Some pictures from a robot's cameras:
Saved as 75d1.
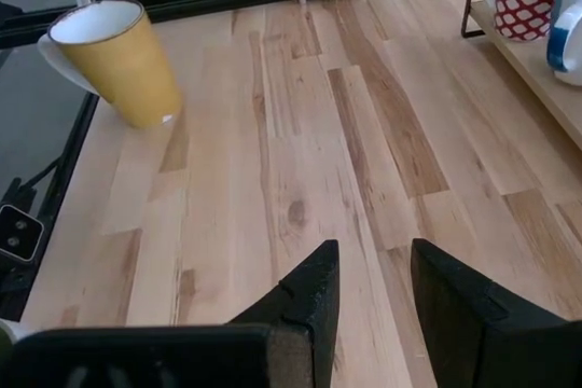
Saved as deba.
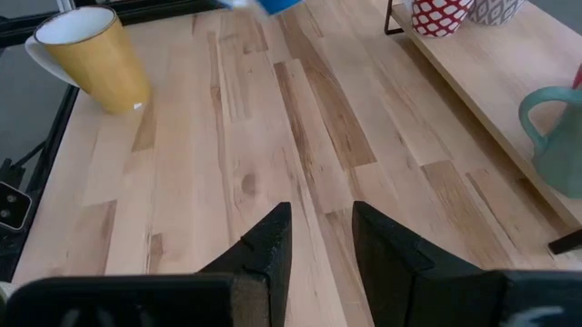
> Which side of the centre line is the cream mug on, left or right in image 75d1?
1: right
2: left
2
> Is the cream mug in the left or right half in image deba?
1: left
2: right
1
